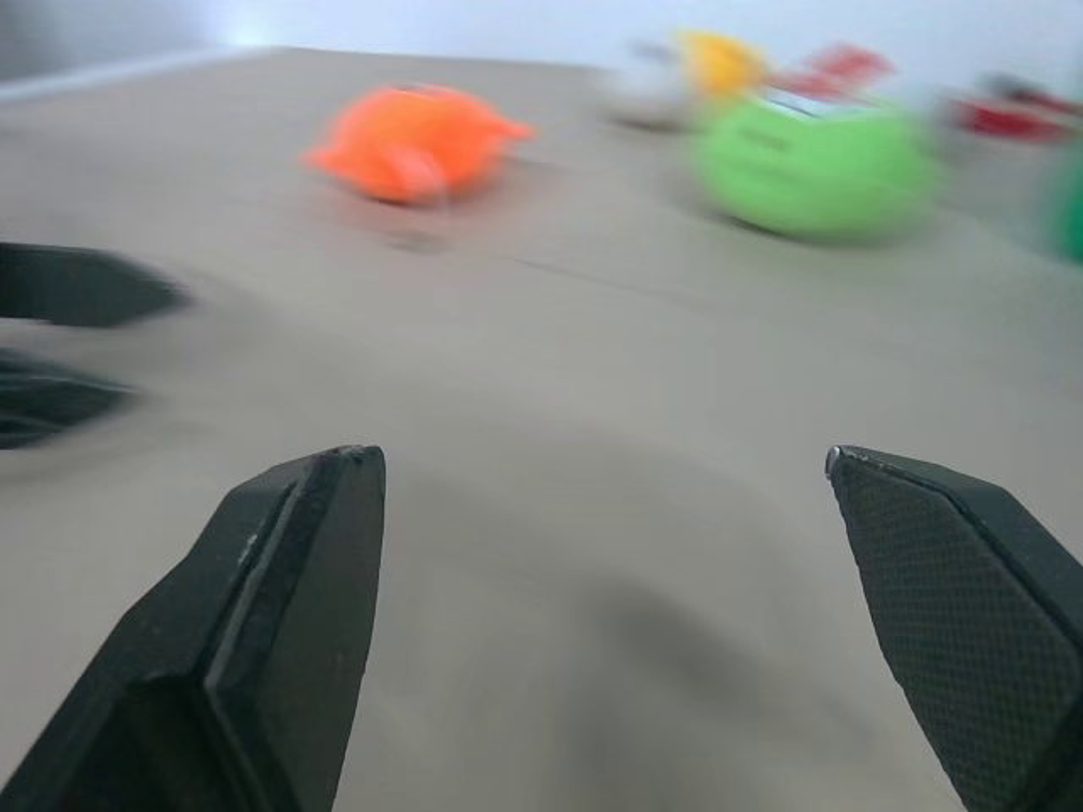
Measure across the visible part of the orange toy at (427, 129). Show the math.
True size ~ 6.3 cm
Endpoints: (389, 201), (449, 89)
Size in pixels = sqrt((449 - 389)**2 + (201 - 89)**2) = 127 px
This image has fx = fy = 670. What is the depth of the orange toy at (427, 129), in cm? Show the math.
Distance = focal length * true size / size in pixels = 670 * 6.3 / 127 = 33.2 cm
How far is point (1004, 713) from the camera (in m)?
0.064
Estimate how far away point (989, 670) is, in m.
0.066
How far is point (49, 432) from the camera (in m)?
0.198
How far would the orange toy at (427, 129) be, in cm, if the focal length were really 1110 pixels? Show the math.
Distance = focal length * true size / size in pixels = 1110 * 6.3 / 127 = 55.1 cm
